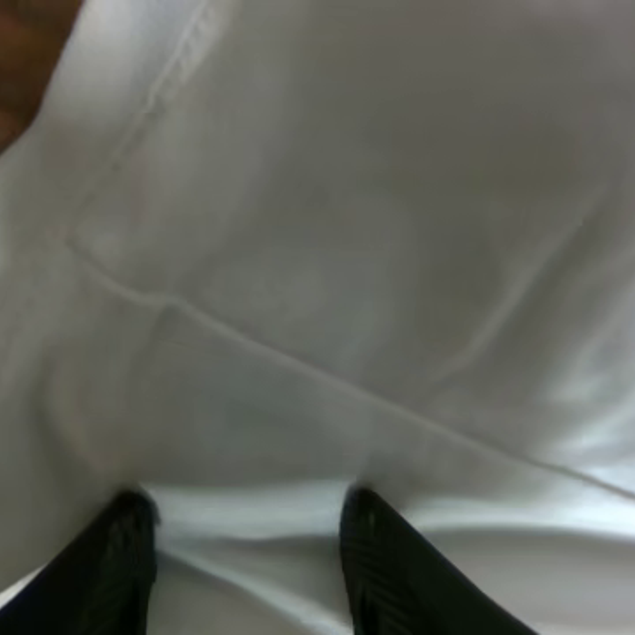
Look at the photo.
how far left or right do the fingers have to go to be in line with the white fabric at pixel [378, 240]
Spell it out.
right by two centimetres
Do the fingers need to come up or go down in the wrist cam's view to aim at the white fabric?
up
